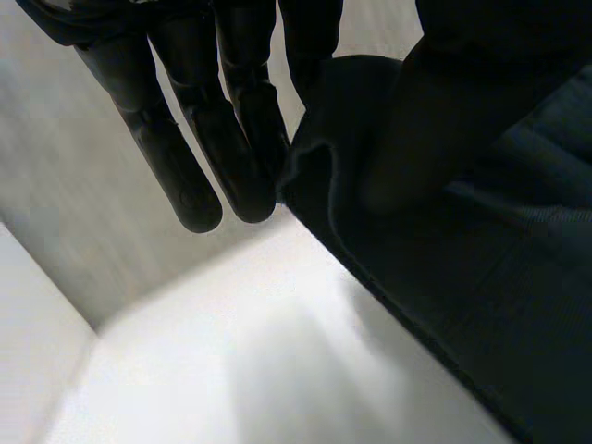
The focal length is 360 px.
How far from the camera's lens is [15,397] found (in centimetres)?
38.3

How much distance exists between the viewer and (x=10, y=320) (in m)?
0.46

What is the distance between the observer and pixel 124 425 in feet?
1.06

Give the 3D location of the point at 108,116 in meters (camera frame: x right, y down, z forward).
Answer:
(-0.288, -0.167, 0.552)

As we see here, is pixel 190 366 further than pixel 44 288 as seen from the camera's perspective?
No

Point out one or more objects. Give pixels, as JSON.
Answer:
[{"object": "trousers", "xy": [445, 232]}]

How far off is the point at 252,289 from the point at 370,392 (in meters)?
0.22

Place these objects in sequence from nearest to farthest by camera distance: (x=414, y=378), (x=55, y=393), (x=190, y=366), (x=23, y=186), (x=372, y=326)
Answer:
(x=414, y=378) → (x=372, y=326) → (x=190, y=366) → (x=55, y=393) → (x=23, y=186)

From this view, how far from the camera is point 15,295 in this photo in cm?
49.2

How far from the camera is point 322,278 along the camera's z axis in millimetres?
398

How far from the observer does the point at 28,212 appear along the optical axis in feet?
1.83

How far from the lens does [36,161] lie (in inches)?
21.35

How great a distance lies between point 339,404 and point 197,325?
0.745 feet

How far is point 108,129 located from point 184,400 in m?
0.43

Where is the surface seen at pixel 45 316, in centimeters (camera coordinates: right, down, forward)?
(-36.0, 13.2, 51.6)

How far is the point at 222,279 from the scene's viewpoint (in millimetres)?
505

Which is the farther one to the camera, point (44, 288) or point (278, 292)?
point (44, 288)

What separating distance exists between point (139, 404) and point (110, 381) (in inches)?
3.23
